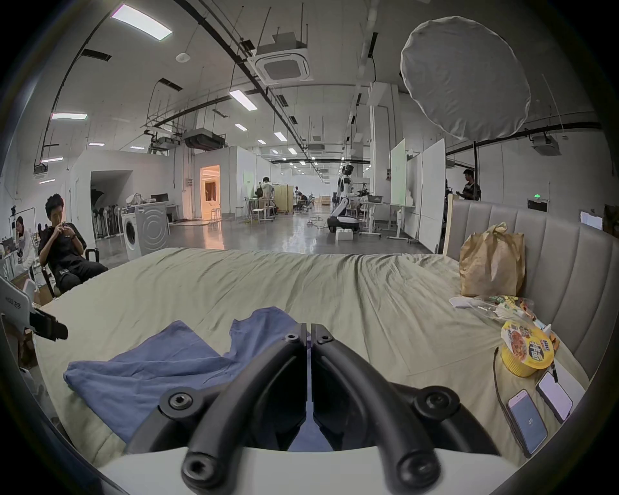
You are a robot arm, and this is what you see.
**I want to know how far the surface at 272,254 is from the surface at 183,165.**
Approximately 7504 millimeters.

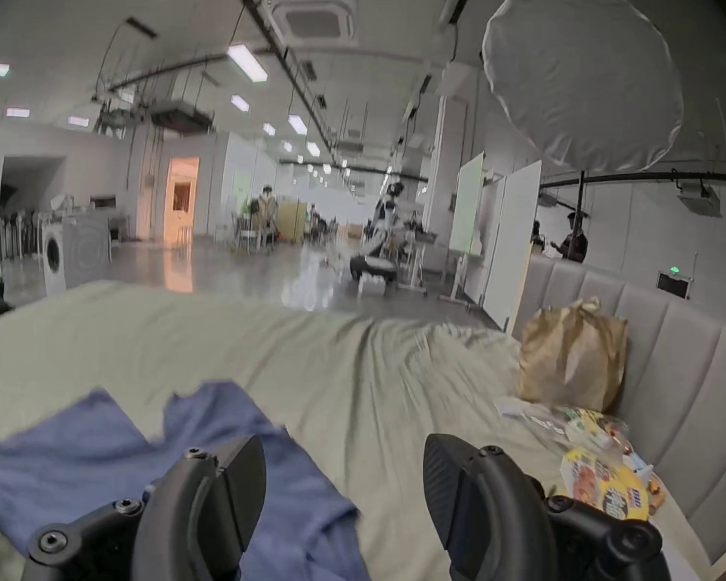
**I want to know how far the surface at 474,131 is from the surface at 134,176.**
Approximately 8184 millimeters.

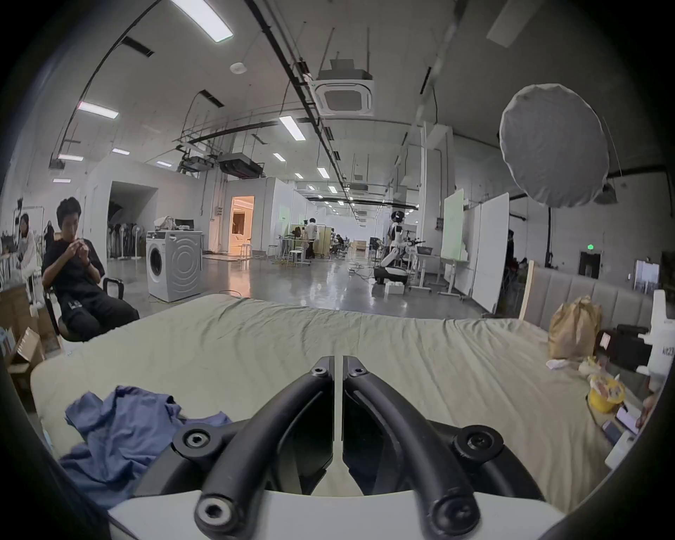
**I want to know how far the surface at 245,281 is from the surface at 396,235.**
Approximately 3098 millimeters.

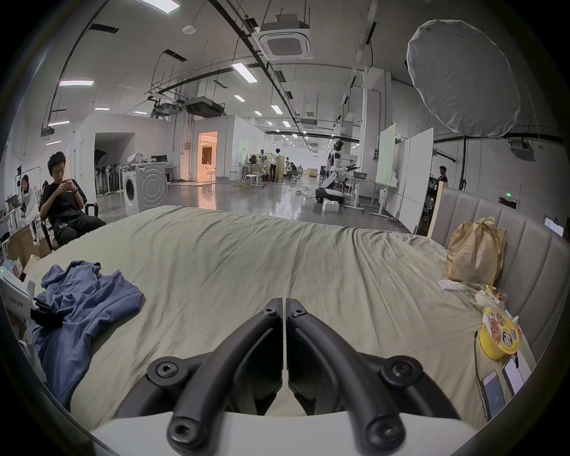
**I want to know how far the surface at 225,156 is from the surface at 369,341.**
Approximately 7409 millimeters.

